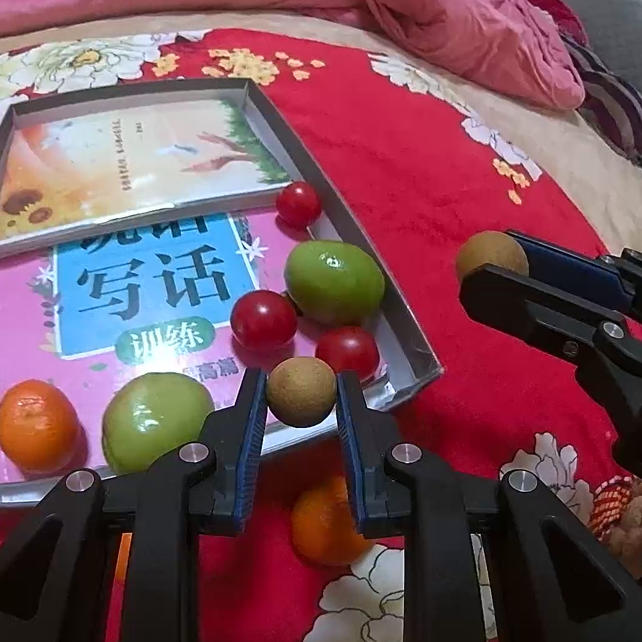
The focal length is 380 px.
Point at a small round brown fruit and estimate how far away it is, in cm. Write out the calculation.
Location: (300, 393)
Edge pixels: (301, 356), (301, 427)
Apparent size = 427 - 356 = 71 px
Physical size ~ 2.1 cm
Depth = focal length * physical size / apparent size = 380 * 2.1 / 71 = 11.2 cm
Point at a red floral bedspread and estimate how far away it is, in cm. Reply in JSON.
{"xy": [416, 162], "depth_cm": 32.1}
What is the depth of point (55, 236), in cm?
18.5
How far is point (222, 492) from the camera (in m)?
0.07
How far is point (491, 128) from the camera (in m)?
0.40
